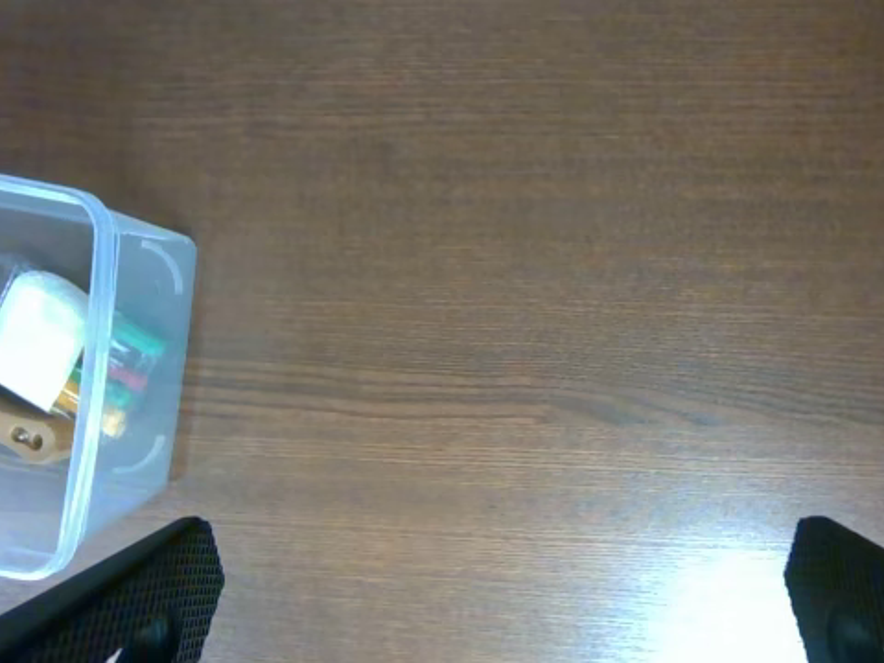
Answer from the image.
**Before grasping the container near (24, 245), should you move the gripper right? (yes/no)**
No

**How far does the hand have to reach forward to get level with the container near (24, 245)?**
Roughly 0.288 m

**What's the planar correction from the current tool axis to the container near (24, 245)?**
0.299 m left, 0.036 m down

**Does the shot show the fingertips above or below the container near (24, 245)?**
Below

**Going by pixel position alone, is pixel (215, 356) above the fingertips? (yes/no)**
Yes

